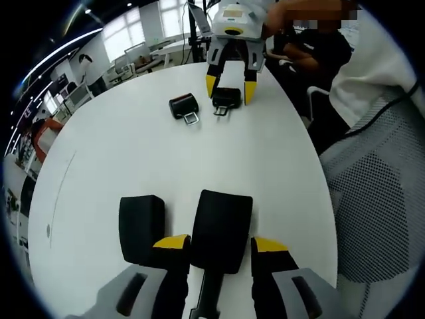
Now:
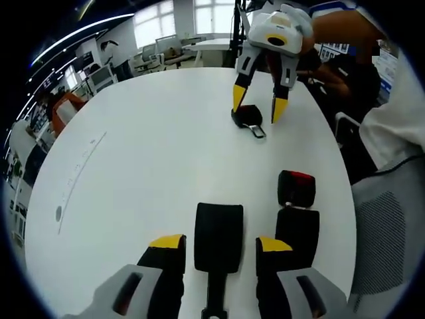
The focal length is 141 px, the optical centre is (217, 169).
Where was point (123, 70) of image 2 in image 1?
[98, 86]
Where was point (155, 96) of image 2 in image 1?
[114, 106]
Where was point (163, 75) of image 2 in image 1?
[124, 85]
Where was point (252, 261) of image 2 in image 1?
hidden
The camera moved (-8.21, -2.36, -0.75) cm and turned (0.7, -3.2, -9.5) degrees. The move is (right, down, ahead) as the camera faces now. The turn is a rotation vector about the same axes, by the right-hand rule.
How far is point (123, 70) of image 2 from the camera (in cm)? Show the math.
Match in image 1: (98, 86)
Lens distortion: too large to triangulate
Depth ≈ 150.9 cm
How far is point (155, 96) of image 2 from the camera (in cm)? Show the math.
Match in image 1: (114, 106)
Lens distortion: too large to triangulate
Depth ≈ 33.0 cm
